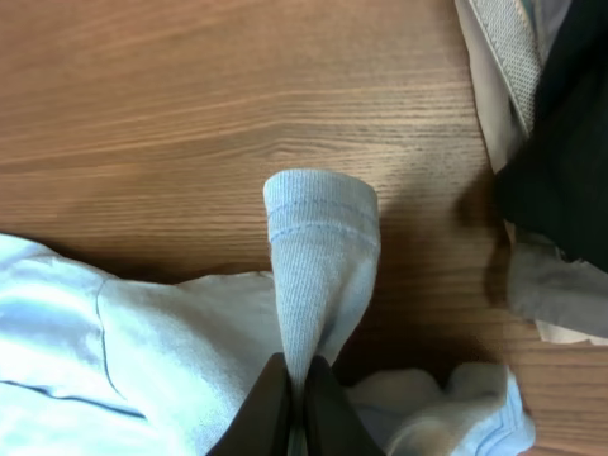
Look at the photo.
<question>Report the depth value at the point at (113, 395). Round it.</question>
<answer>36 cm.</answer>
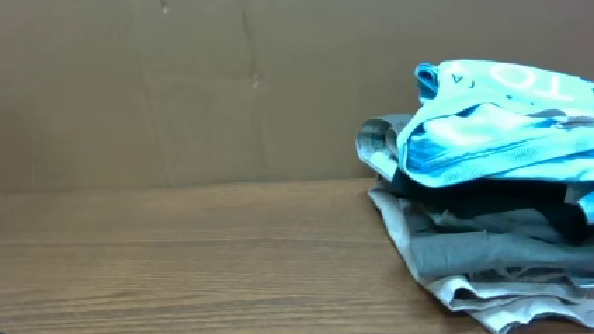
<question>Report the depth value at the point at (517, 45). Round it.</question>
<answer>58 cm.</answer>
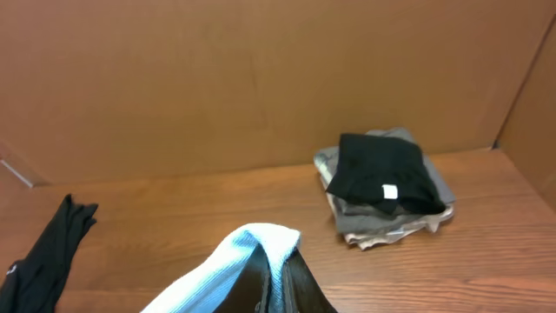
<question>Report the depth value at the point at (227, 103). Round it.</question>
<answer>75 cm.</answer>
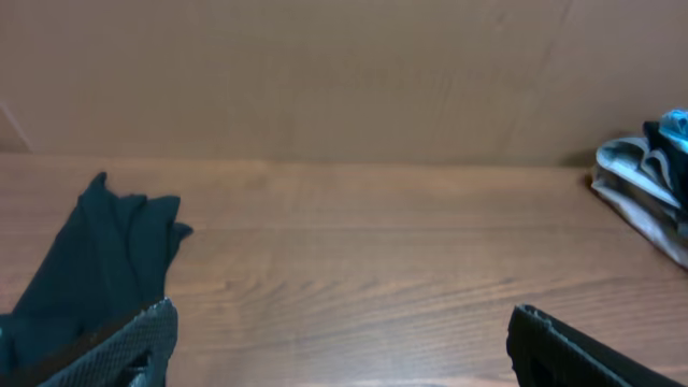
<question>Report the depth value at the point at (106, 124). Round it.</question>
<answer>54 cm.</answer>
